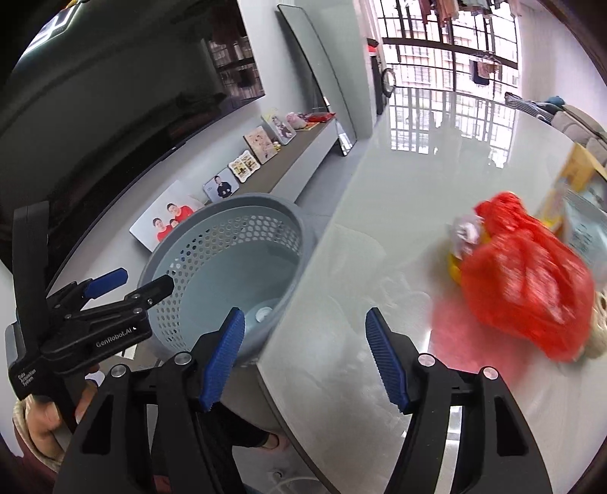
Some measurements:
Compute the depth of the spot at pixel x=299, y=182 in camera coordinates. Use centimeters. 123
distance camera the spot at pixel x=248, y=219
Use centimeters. 37
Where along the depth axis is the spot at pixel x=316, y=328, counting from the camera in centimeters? 17
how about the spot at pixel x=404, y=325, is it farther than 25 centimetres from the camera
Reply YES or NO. NO
